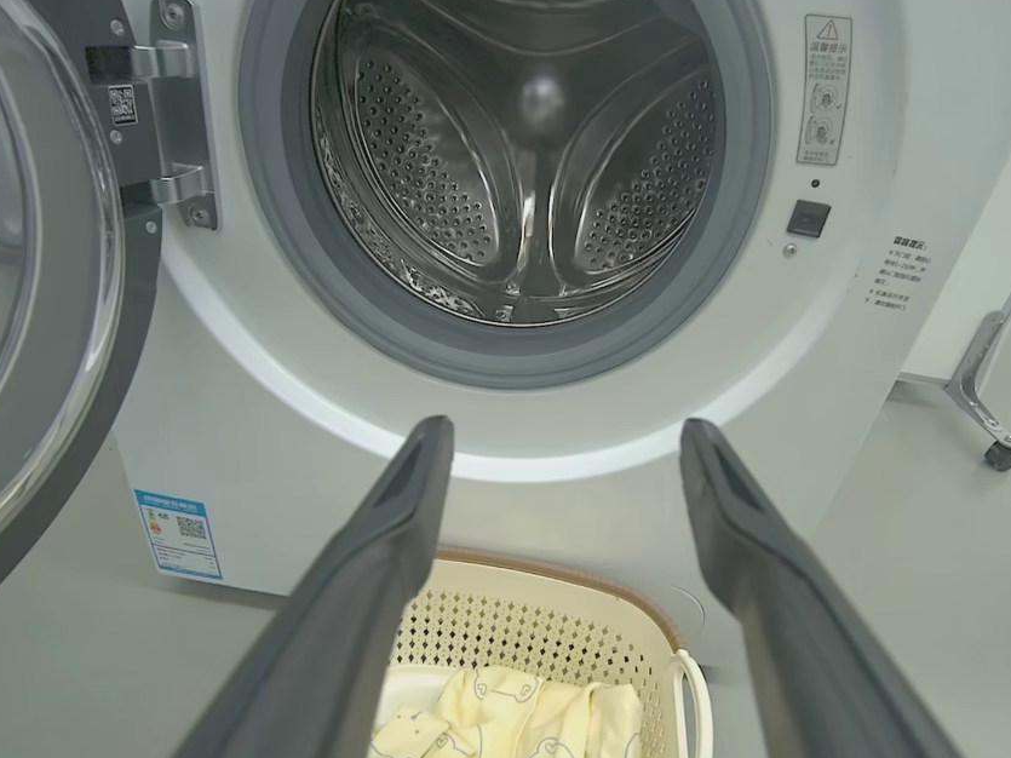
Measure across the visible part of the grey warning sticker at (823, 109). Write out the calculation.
Actual size ≈ 7.9 cm
Opposite edges: (820, 163), (829, 16)
Size in the image = √((829 − 820)² + (163 − 16)²) = 147 px
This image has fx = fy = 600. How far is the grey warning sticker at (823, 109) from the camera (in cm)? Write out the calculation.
Distance = focal length × actual size / size in the image = 600 × 7.9 / 147 = 32.2 cm
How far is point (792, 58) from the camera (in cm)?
33.3
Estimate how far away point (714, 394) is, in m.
0.438
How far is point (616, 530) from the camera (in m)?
0.493
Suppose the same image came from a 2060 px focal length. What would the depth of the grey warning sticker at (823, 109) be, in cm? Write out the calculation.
Distance = focal length × actual size / size in the image = 2060 × 7.9 / 147 = 110.7 cm
